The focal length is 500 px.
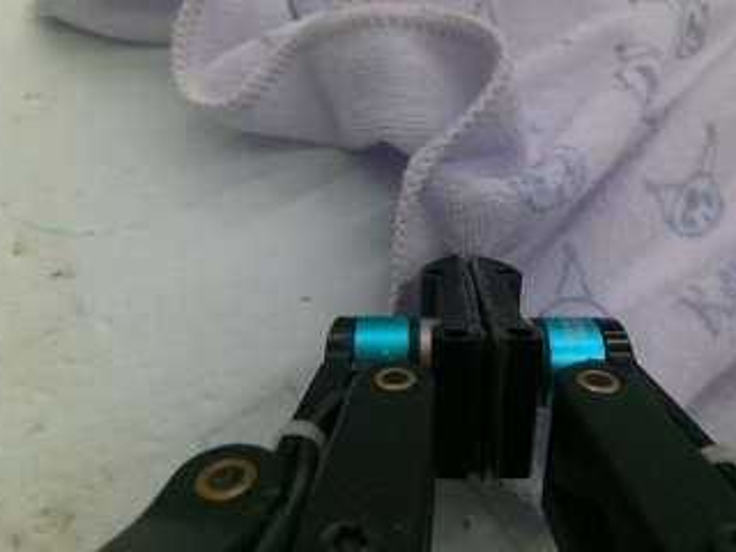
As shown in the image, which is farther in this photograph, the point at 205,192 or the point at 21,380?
the point at 205,192

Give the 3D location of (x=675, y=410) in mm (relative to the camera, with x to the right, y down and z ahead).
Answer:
(44, 19, 67)

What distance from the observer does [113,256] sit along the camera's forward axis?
4.98 inches

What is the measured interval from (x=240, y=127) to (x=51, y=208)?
5.2 centimetres

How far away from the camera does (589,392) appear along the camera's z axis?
0.218 ft

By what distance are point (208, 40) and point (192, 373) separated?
0.284 ft

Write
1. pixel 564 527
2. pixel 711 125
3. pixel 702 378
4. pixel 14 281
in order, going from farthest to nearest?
pixel 711 125, pixel 14 281, pixel 702 378, pixel 564 527

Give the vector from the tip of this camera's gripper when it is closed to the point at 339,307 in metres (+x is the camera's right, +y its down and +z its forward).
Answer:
(-0.027, 0.000, 0.005)

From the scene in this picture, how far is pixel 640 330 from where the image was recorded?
0.346ft

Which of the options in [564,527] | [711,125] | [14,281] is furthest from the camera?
[711,125]

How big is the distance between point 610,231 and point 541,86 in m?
0.051

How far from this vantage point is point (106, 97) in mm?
155

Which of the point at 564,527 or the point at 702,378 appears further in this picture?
the point at 702,378

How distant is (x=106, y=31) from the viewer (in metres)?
0.166

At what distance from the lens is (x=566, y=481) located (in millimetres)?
68

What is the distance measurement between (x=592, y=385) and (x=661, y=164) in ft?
0.326

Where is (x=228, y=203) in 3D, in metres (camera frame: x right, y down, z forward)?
(-0.036, -0.019, 0.134)

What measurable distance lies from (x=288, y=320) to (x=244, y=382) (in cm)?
1.7

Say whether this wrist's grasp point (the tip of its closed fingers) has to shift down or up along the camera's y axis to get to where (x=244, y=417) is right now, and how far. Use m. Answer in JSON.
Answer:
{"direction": "down", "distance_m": 0.022}

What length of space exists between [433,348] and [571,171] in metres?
0.065

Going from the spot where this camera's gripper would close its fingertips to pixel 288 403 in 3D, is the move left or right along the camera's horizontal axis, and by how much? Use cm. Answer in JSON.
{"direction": "left", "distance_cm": 3.7}

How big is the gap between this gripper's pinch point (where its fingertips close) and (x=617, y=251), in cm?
4.4

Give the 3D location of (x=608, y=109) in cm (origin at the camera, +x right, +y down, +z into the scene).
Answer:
(6.9, -4.8, 13.7)

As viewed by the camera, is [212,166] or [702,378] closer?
[702,378]

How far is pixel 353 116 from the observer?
117mm

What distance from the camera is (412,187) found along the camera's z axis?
102 millimetres

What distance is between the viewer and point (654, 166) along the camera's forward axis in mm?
136
